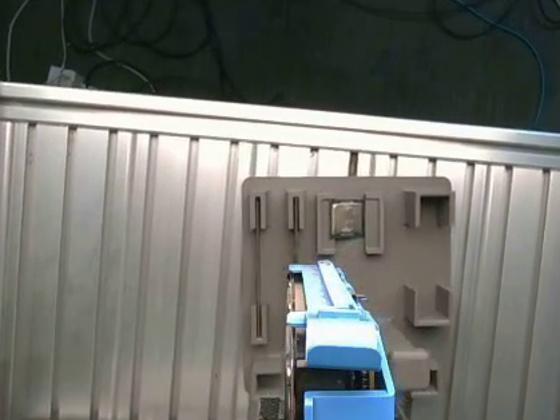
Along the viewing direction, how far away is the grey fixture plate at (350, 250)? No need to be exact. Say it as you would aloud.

fifty-two centimetres

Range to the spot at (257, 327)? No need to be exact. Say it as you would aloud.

fifty-one centimetres

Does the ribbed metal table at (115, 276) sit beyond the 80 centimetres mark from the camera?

no

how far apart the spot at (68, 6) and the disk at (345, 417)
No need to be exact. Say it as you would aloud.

one hundred forty-four centimetres

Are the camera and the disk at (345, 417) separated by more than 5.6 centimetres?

yes

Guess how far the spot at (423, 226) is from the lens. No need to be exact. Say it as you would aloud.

fifty-two centimetres

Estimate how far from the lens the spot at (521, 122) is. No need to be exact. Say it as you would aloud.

one hundred thirty-two centimetres

